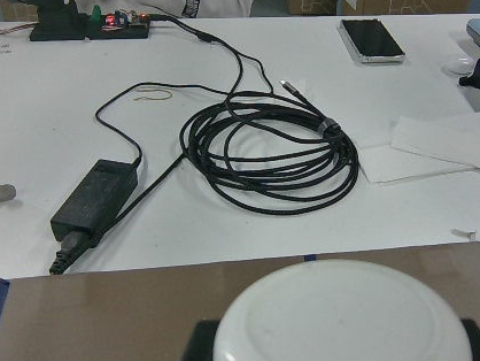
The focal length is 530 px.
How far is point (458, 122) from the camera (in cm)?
75.8
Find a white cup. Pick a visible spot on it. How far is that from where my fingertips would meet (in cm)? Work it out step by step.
Where the fingertips would meet: pixel (333, 345), depth: about 16.0 cm
White cup: pixel (328, 343), depth: about 12.1 cm
Ahead = object depth - fingertip depth = 12.1 - 16.0 = -3.9 cm
Right of the fingertips: about -0.4 cm
Down from the fingertips: about -1.5 cm
Straight-line distance = sqrt(ahead^2 + right^2 + down^2) = sqrt((-3.9)^2 + (-0.4)^2 + (-1.5)^2) = 4.2 cm
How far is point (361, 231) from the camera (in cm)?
58.0
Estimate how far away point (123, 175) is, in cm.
59.6
